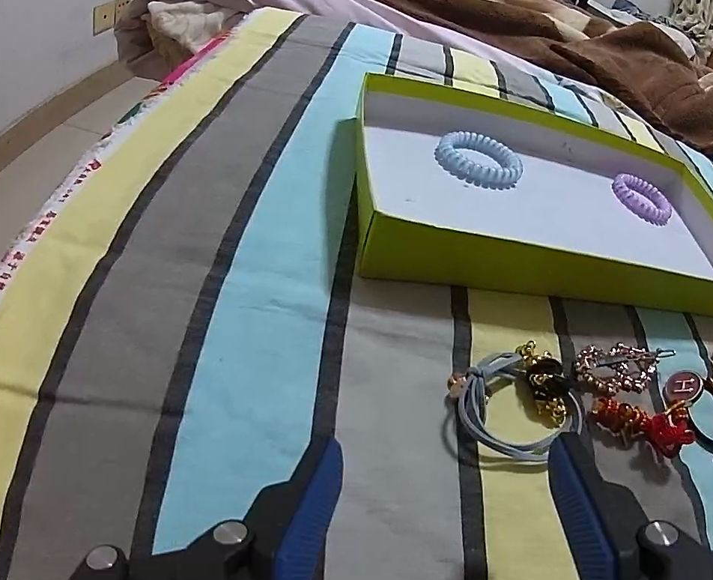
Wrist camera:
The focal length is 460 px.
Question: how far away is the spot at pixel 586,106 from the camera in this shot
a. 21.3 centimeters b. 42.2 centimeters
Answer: b

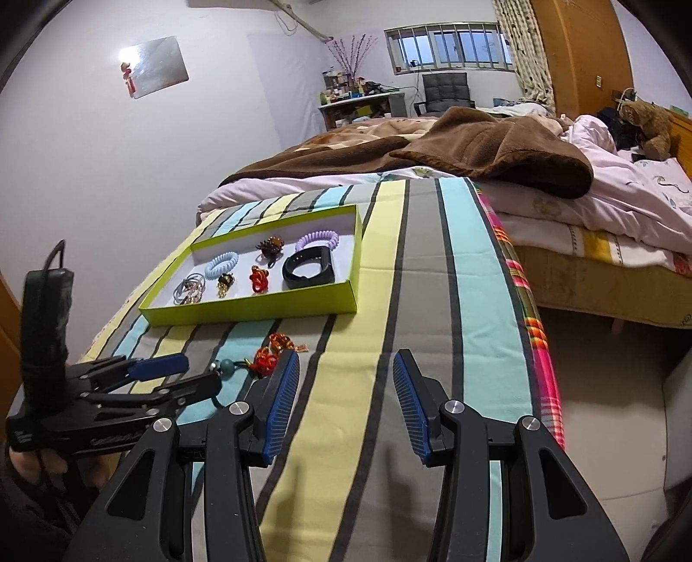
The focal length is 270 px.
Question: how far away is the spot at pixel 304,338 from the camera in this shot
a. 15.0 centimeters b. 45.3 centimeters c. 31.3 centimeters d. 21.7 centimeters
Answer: d

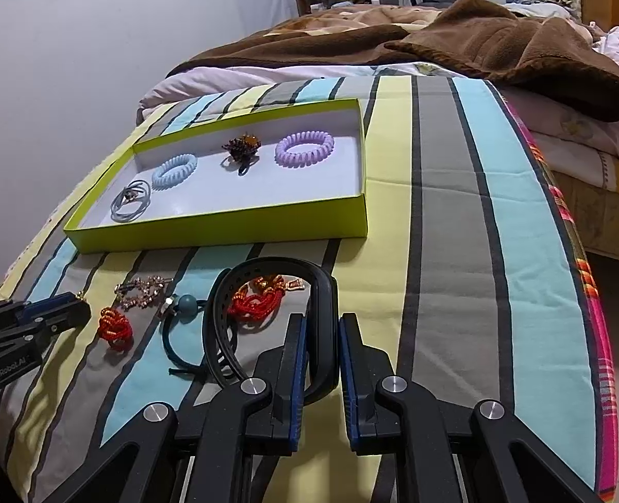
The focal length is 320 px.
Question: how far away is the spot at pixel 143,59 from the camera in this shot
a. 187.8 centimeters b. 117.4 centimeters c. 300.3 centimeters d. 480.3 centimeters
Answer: b

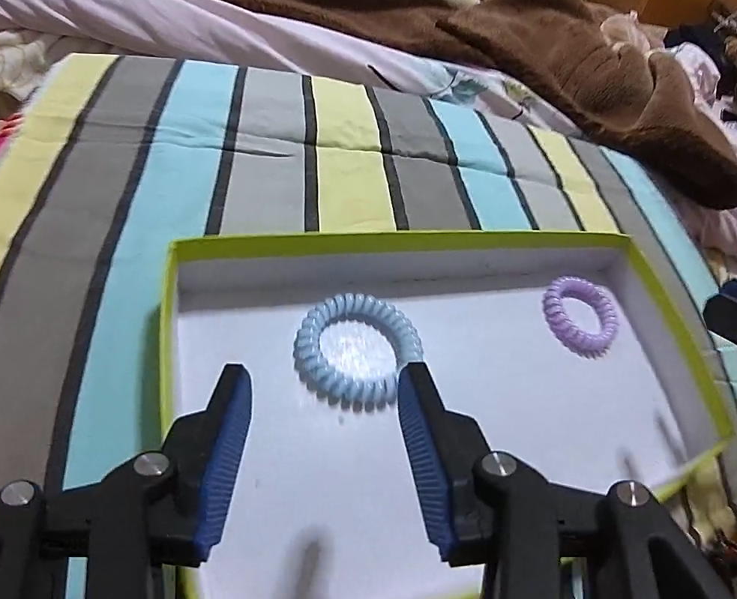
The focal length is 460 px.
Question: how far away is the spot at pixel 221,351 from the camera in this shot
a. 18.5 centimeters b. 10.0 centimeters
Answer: a

